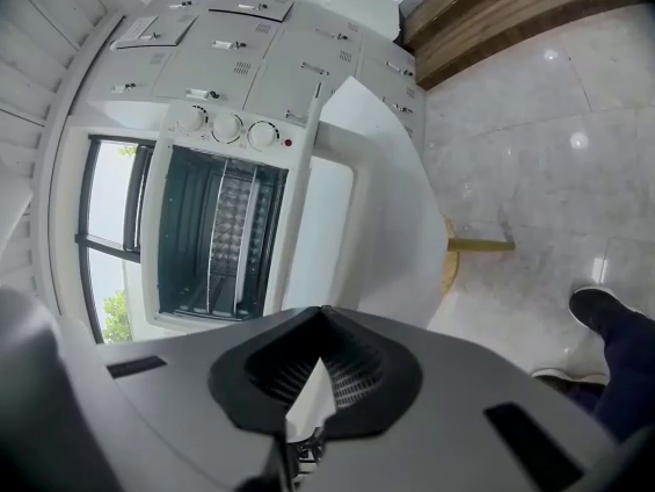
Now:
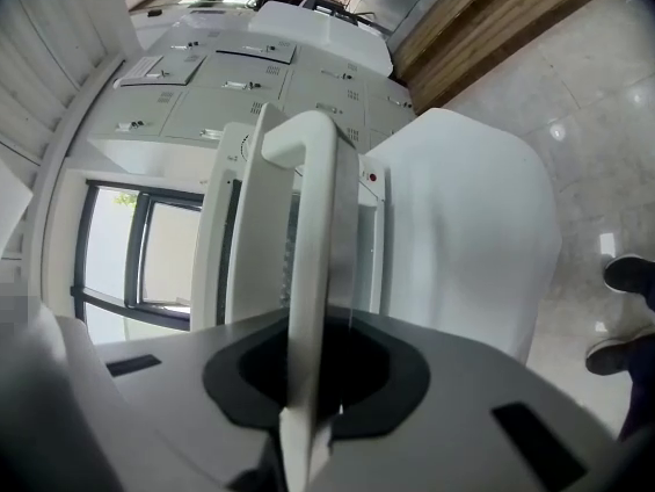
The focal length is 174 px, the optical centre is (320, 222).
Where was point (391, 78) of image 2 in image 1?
[396, 42]
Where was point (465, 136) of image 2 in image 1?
[354, 104]
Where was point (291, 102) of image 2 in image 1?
[274, 62]
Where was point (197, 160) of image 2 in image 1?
hidden
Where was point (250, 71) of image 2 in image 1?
[240, 30]
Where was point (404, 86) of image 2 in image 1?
[410, 53]
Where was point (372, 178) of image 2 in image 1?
[287, 143]
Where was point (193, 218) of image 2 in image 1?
hidden
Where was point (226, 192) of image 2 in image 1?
[167, 154]
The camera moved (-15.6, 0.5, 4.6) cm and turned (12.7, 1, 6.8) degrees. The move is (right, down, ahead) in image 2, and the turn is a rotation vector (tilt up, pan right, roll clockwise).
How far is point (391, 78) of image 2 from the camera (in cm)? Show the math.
Same point in image 1: (396, 42)
Lens distortion: too large to triangulate
Depth ~ 101.6 cm
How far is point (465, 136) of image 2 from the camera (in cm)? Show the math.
Same point in image 1: (354, 104)
Lens distortion: too large to triangulate
Depth ~ 16.6 cm
